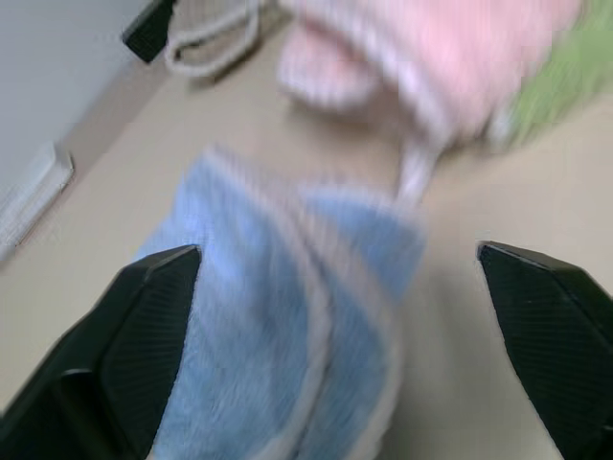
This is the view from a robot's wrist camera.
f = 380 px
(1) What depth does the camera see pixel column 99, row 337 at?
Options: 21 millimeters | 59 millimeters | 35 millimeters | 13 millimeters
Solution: 59 millimeters
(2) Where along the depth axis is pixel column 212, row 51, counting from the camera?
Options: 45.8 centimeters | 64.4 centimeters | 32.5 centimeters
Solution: 32.5 centimeters
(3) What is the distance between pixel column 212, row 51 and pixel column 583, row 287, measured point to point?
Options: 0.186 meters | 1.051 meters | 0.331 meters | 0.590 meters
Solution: 0.331 meters
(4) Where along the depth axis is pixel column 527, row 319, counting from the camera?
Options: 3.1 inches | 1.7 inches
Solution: 3.1 inches
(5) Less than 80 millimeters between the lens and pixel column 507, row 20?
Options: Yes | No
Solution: No
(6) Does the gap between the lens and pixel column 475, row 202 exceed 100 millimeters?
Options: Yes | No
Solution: Yes
